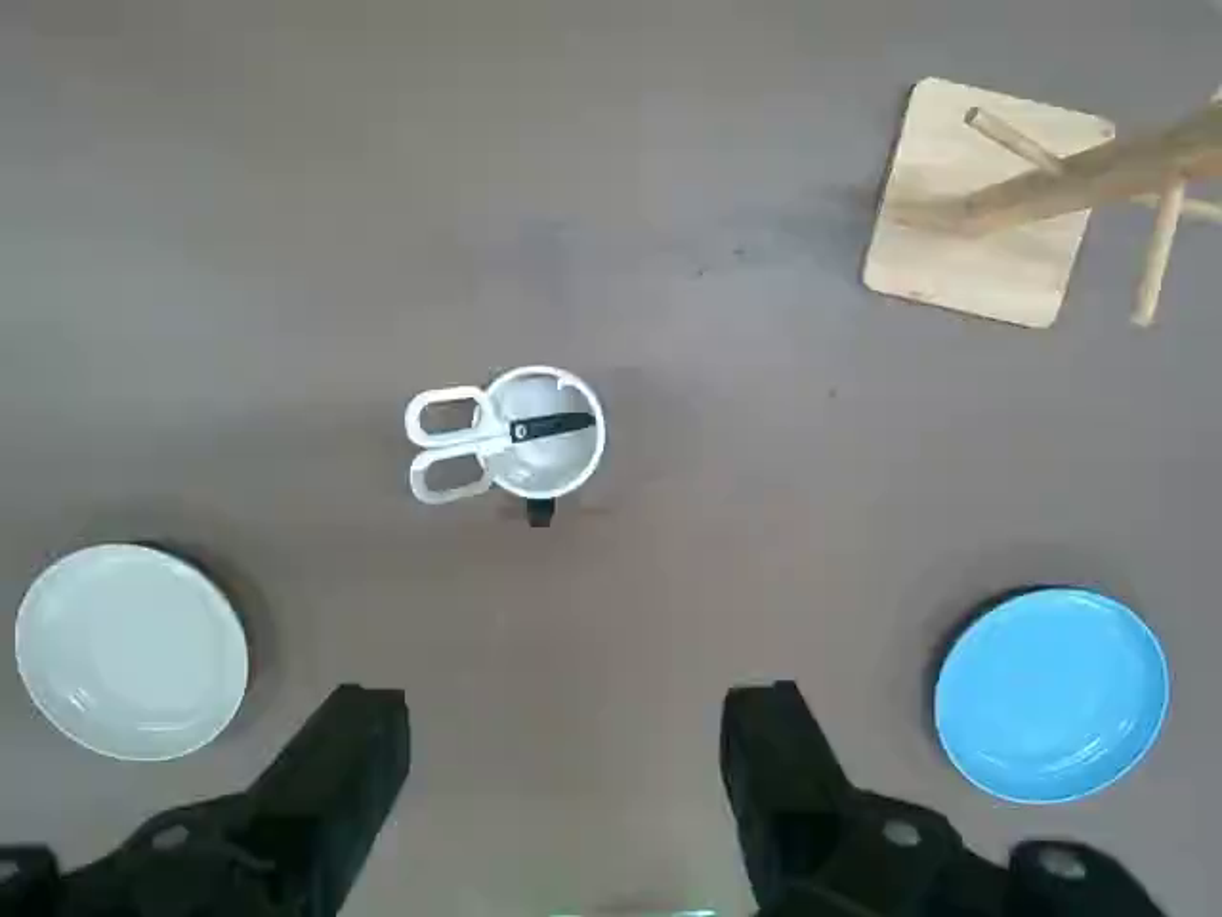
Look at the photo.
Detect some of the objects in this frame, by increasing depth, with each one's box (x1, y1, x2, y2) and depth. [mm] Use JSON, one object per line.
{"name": "wooden mug rack", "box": [863, 78, 1222, 327], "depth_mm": 534}
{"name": "white cup", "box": [405, 365, 605, 525], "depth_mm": 587}
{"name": "blue plate", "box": [934, 588, 1170, 804], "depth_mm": 643}
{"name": "white plate", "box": [15, 544, 248, 760], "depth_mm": 646}

